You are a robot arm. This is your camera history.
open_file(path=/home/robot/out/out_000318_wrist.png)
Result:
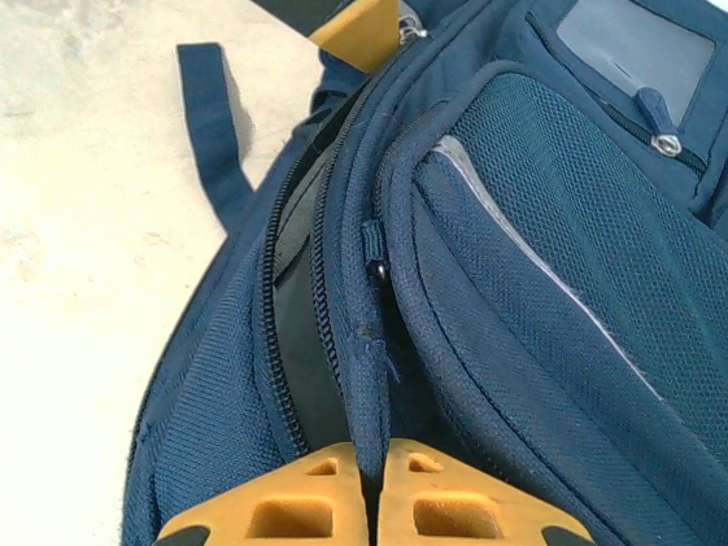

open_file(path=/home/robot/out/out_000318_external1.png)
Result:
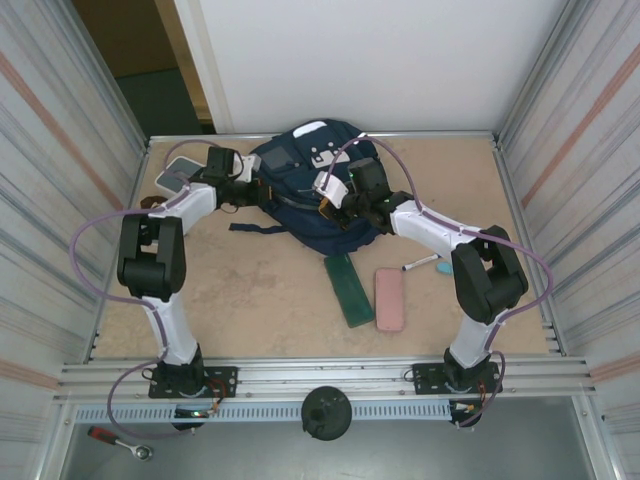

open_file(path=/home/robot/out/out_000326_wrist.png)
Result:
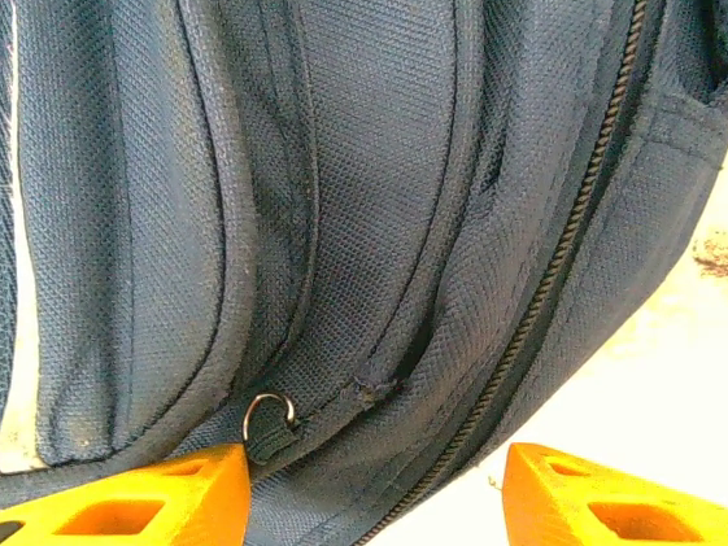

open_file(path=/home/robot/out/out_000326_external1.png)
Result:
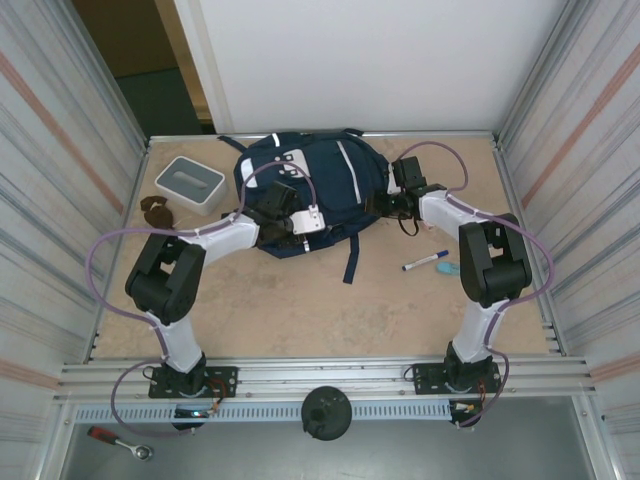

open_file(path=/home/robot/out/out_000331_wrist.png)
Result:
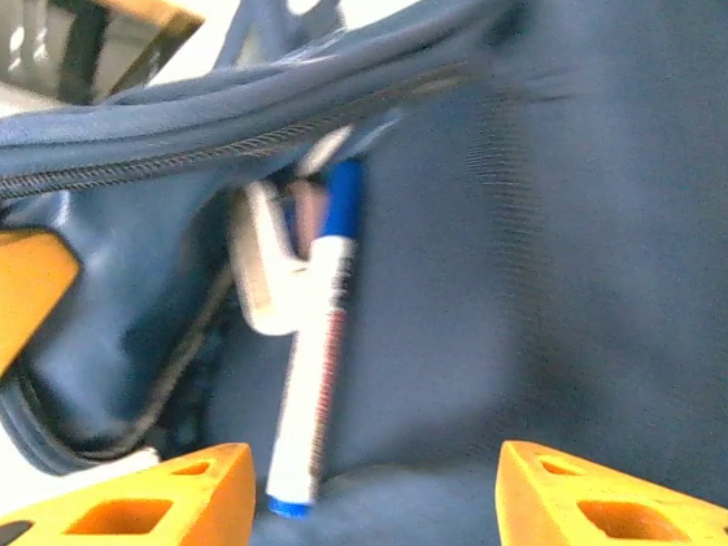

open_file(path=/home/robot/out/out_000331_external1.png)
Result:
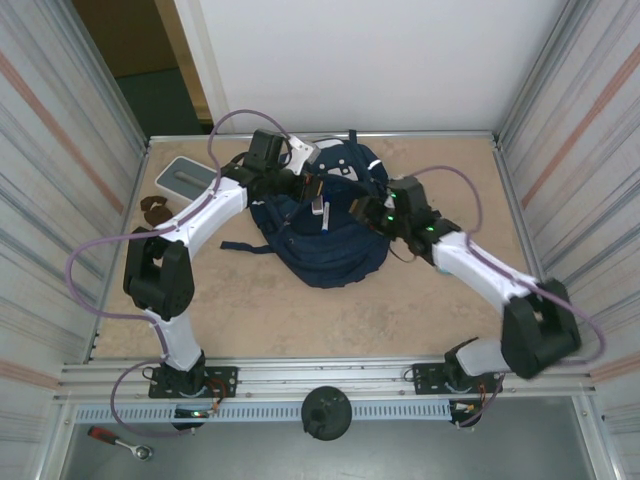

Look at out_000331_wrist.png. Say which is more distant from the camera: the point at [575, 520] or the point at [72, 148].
the point at [72, 148]

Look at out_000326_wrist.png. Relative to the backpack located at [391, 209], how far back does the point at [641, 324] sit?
0.040 m

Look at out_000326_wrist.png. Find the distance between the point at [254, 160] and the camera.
0.085 m

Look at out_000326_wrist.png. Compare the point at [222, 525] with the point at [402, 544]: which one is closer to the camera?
the point at [222, 525]

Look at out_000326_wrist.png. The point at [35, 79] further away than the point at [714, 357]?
no

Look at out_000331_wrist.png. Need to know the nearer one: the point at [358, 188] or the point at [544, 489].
the point at [544, 489]

